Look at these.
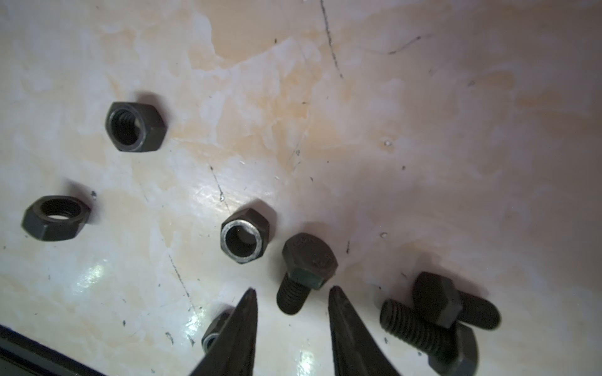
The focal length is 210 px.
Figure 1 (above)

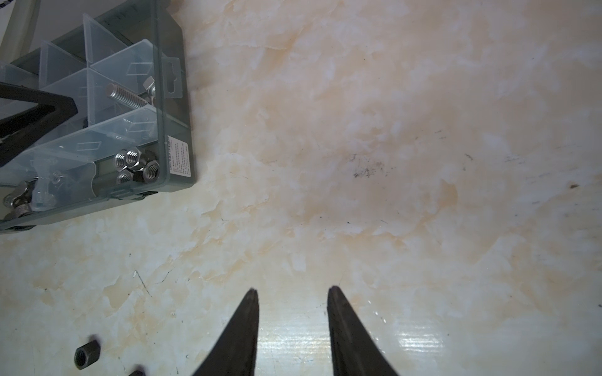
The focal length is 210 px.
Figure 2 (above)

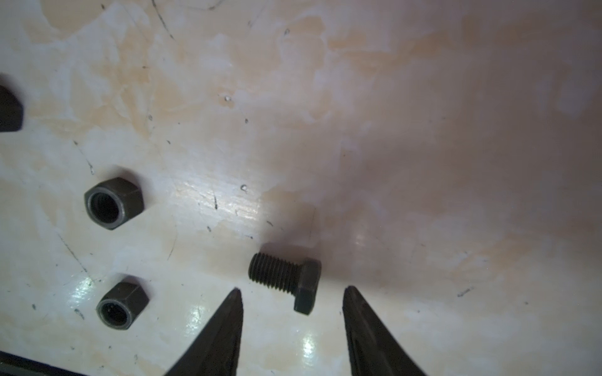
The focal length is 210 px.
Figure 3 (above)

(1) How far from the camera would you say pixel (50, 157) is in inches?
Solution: Approximately 4 in
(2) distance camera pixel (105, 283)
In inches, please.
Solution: Approximately 5 in
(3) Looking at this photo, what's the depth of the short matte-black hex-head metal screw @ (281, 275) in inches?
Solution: Approximately 4 in
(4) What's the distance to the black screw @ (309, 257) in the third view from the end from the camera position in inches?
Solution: Approximately 4 in
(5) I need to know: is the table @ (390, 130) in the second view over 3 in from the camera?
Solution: Yes
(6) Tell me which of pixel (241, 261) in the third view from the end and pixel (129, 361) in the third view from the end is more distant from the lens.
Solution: Pixel (129, 361) in the third view from the end
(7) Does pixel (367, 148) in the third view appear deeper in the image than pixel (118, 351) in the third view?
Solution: No
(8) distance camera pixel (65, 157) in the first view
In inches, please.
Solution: Approximately 5 in
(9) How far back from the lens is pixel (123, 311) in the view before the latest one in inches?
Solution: Approximately 9 in
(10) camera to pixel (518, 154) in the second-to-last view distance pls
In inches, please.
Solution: Approximately 6 in
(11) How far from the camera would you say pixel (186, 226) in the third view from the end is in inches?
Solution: Approximately 4 in
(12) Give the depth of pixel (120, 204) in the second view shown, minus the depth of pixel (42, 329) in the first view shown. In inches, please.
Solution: 4 in
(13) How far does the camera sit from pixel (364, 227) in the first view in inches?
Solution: Approximately 4 in
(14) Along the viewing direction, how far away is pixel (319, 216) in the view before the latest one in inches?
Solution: Approximately 8 in
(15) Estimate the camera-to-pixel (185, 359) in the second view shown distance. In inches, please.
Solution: Approximately 8 in
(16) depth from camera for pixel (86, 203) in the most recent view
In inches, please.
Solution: Approximately 4 in
